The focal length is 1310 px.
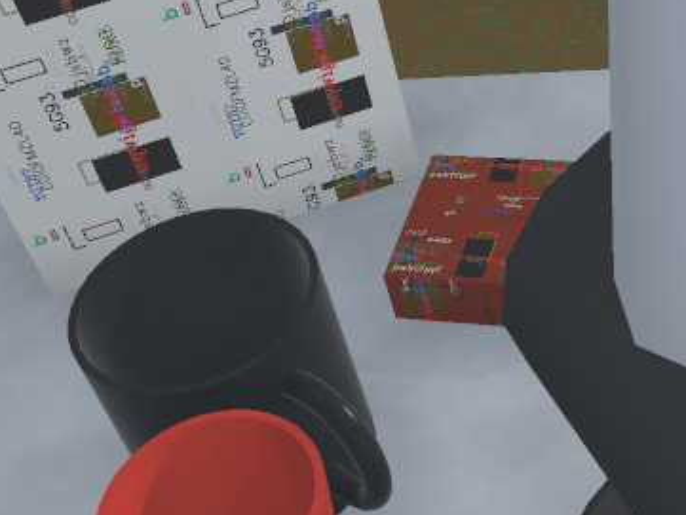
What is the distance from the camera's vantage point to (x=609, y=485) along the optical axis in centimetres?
43.0

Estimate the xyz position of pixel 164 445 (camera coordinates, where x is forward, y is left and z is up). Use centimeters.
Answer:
(41.5, 5.5, -5.8)

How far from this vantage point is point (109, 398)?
443mm

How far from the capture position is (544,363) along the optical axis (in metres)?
0.336

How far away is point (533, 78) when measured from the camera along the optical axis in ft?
2.141

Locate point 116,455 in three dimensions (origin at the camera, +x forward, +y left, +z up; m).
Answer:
(0.539, 0.089, -0.079)

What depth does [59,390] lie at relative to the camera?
0.572 meters

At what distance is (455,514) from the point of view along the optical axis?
0.479 m

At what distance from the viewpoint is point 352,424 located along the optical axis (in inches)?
16.73

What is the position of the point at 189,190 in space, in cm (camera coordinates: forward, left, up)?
(59.4, 6.7, 2.9)

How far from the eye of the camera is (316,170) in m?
0.602

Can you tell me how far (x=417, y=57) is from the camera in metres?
1.987
